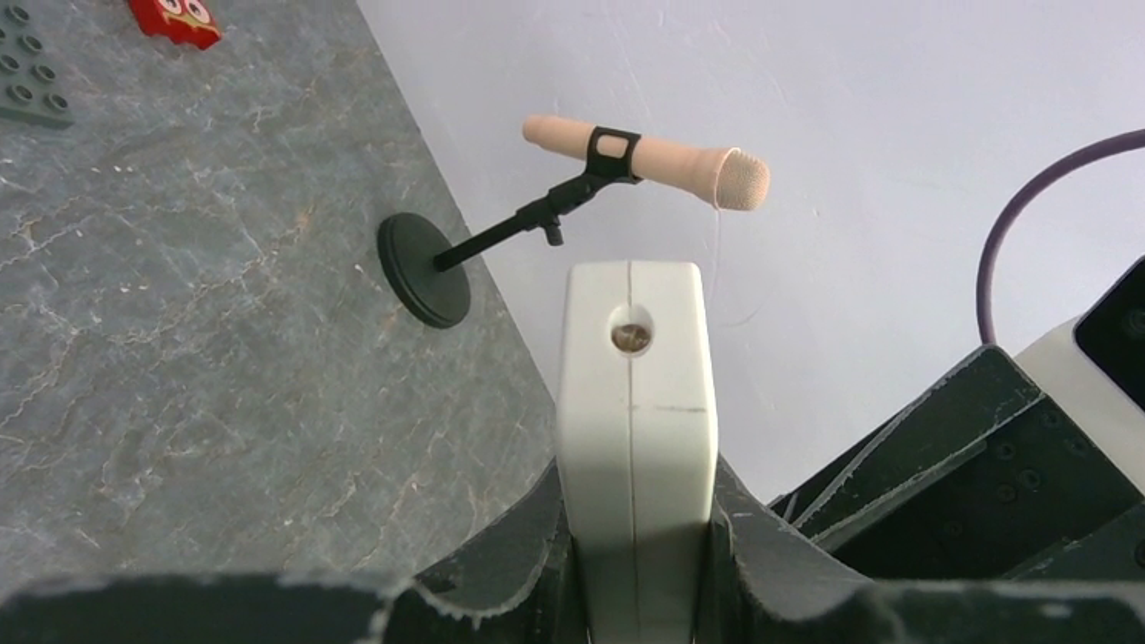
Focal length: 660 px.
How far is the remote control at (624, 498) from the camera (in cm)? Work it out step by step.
True size ≈ 1.9 cm
Endpoints: (563, 498), (712, 498)
Size in pixels = 712 − 563 = 149 px
Distance = focal length × true size ÷ size in pixels = 660 × 1.9 ÷ 149 = 8.4 cm
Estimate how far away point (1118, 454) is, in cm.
18.4
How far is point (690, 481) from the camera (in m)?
0.084
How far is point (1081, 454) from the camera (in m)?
0.177
